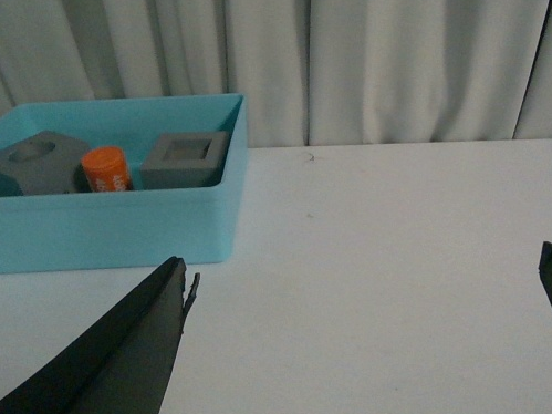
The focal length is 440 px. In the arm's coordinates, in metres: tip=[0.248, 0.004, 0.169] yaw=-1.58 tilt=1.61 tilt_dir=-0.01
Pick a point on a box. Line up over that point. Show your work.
Box: at (38, 241)
Going straight down, the gripper lands: below the image
Error right in the image ≈ -0.292 m
Error up in the image ≈ 0.275 m
Image right, in the arm's axes = (cos(yaw), sin(yaw)) = (cos(-1.58), sin(-1.58)) = (-0.009, -1.000)
Image up, in the arm's axes = (-sin(yaw), cos(yaw)) = (1.000, -0.009)
Move = error right × image right + error up × image up = -0.292 × (-0.009, -1.000) + 0.275 × (1.000, -0.009) = (0.278, 0.290) m
Goal = tip + move = (0.248, 0.004) + (0.278, 0.290) = (0.526, 0.294) m
Length of the move = √(0.278² + 0.290²) = 0.402 m
Lined up already (within 0.02 m)? 0.402 ≥ 0.02, so no
